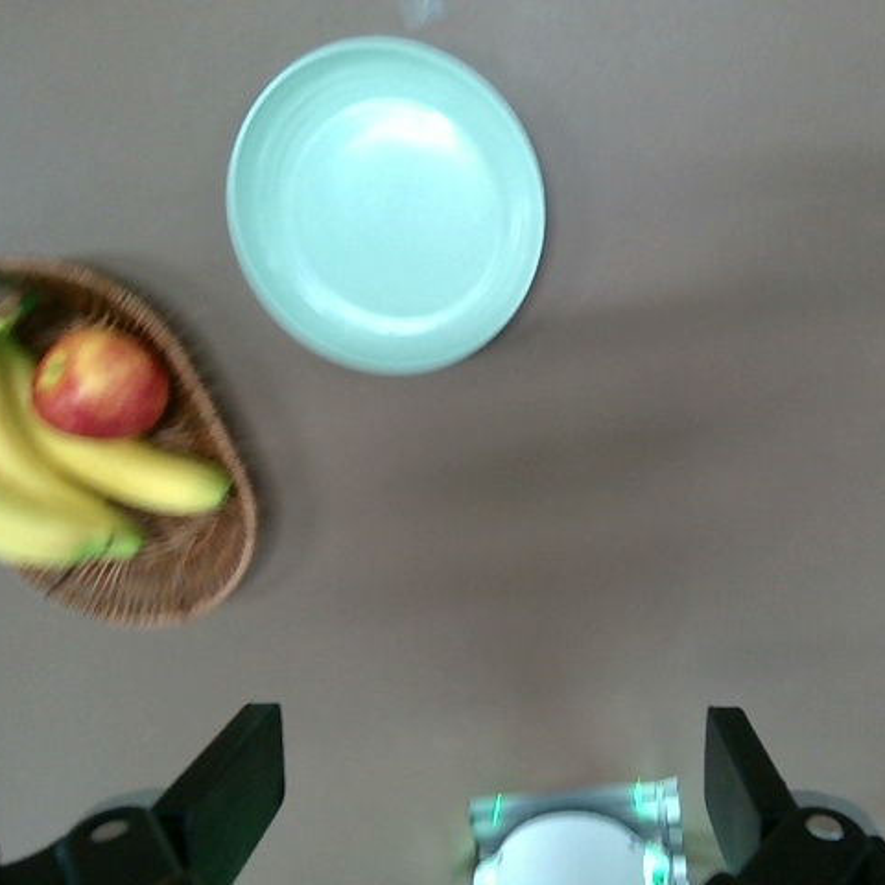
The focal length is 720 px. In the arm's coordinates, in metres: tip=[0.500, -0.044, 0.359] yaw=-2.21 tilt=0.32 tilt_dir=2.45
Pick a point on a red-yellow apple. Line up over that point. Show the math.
Red-yellow apple: at (100, 386)
Going straight down, the gripper lands at: (535, 336)
Gap right in the image ~ -0.267 m
Gap up in the image ~ -0.009 m
Image right, in the arm's axes = (cos(yaw), sin(yaw)) = (cos(-2.21), sin(-2.21)) = (-0.597, -0.803)
Image up, in the arm's axes = (-sin(yaw), cos(yaw)) = (0.803, -0.597)
Move = gap right * image right + gap up * image up = -0.267 * (-0.597, -0.803) + (-0.009) * (0.803, -0.597) = (0.152, 0.220) m
Goal = tip + move = (0.500, -0.044) + (0.152, 0.220) = (0.652, 0.176) m
Distance to move = sqrt(0.152**2 + 0.220**2) = 0.267 m
Lined up before moving (within 0.02 m)? 0.267 >= 0.02, so no
